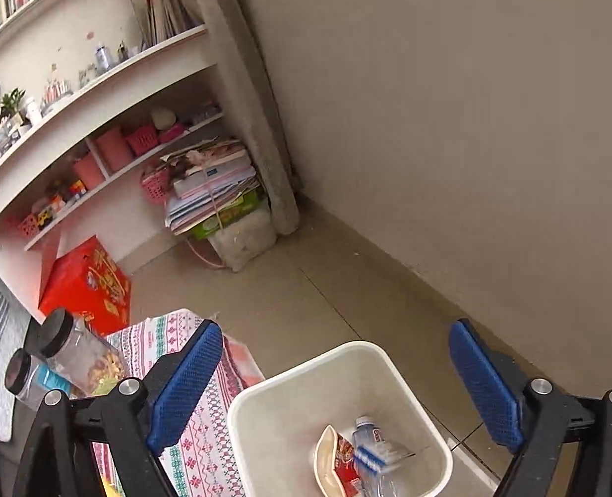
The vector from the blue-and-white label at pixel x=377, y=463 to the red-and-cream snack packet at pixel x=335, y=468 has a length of 73 millimeters.
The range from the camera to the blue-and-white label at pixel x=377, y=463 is 386 millimeters.
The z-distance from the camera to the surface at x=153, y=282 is 1161 millimeters.
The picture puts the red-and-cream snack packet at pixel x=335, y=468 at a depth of 409 millimeters.
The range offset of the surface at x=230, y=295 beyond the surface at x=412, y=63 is 589 millimeters.
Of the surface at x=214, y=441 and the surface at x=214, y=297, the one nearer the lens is the surface at x=214, y=441.
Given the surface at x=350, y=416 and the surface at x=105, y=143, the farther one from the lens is the surface at x=105, y=143.
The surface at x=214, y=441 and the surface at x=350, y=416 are 251 millimeters apart.
